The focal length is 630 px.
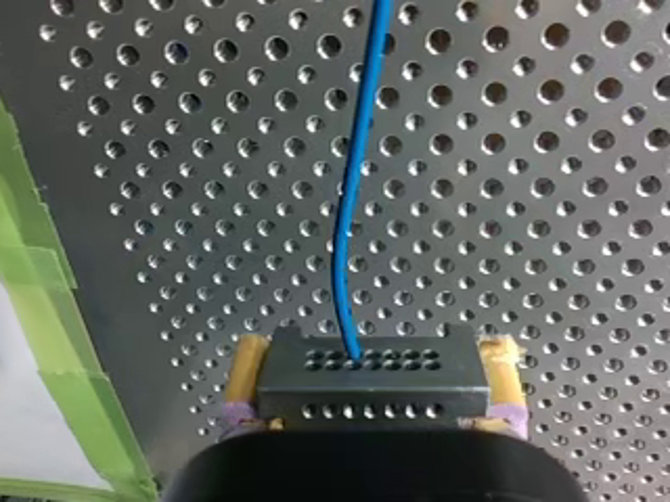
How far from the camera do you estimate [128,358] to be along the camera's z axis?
0.36 m

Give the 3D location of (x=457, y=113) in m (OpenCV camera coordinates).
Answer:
(0.047, -0.053, 0.241)

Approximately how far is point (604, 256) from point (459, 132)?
0.280 feet

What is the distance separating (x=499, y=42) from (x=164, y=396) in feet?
0.90

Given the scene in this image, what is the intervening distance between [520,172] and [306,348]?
0.16 metres

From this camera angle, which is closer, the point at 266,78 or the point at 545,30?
the point at 545,30

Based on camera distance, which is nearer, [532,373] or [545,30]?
[545,30]

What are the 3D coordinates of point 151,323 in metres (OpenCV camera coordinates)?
(-0.097, 0.039, 0.341)

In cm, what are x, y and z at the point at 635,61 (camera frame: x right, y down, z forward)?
(10.6, -6.7, 22.0)

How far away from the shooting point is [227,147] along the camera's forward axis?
0.27 m

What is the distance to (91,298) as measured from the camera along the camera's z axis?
0.34m

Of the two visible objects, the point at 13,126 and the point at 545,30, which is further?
the point at 13,126

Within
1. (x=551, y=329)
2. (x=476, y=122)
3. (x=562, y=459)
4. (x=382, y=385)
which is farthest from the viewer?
(x=562, y=459)

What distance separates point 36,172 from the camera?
0.967 ft

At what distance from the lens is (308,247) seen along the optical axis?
11.48 inches

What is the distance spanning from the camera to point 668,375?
298 mm

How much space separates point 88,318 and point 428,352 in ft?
0.90

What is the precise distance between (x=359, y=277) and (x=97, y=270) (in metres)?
0.13

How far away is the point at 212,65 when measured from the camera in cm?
24.8

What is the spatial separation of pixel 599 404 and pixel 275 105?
22.1 centimetres

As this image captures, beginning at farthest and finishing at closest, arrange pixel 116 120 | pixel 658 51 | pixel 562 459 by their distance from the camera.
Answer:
pixel 562 459
pixel 116 120
pixel 658 51

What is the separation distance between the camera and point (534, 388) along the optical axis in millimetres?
321

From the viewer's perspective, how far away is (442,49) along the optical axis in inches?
9.02
